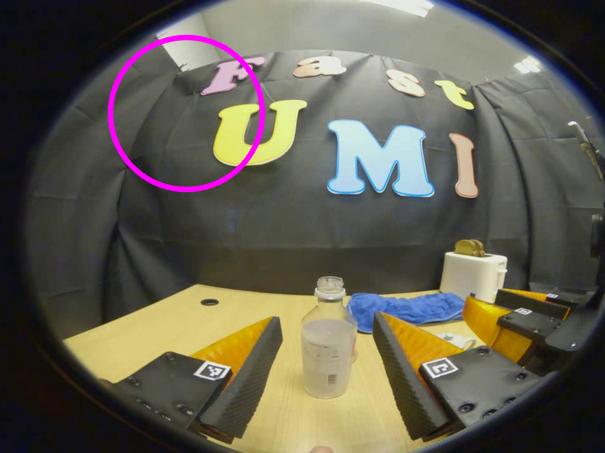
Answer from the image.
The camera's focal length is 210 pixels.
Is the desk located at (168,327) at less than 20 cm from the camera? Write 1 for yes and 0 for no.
0
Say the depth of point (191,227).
68.5 cm.
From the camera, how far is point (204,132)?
69.0 cm.
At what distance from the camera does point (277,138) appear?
67.5 cm.
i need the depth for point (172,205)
68.9 cm.
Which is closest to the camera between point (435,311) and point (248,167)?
Point (435,311).
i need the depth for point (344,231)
66.1 cm.
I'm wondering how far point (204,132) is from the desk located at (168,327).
80.6 cm.
